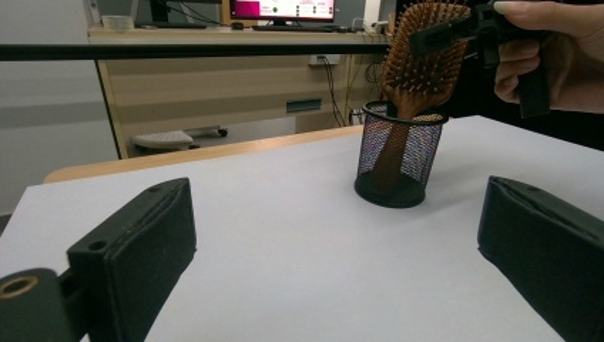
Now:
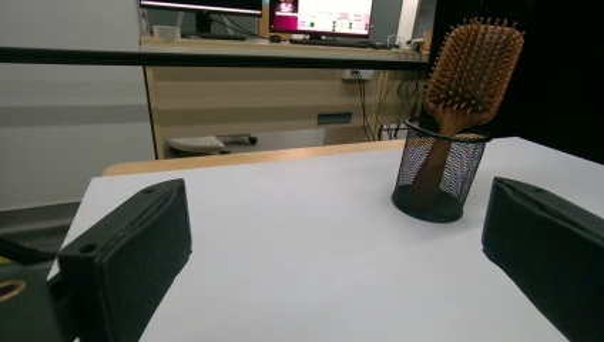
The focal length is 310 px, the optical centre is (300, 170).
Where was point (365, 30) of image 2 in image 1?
[329, 14]
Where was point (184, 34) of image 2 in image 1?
[138, 24]
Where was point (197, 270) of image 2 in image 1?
hidden
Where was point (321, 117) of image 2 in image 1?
[290, 105]
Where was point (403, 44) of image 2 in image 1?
[368, 27]
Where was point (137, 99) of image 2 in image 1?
[91, 95]
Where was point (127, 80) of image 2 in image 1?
[78, 76]
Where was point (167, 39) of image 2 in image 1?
[119, 29]
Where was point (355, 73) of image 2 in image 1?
[321, 58]
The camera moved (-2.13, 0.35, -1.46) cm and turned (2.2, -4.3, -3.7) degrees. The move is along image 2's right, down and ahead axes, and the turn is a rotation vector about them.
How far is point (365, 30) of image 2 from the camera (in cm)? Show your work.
Match in image 1: (329, 14)
Lens distortion: small
With the camera's turn undone = (329, 14) rotated by (-2.2, 4.3, 3.7) degrees = (362, 30)
Parallax in x = 362 - 365 = -3 px, too small to triangulate
Depth by eye ≈ 177.8 cm
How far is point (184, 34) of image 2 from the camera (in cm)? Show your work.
Match in image 1: (138, 24)
Lens distortion: small
With the camera's turn undone = (138, 24) rotated by (-2.2, 4.3, 3.7) degrees = (178, 34)
Parallax in x = 178 - 184 = -6 px, too small to triangulate
Depth by eye ≈ 136.9 cm
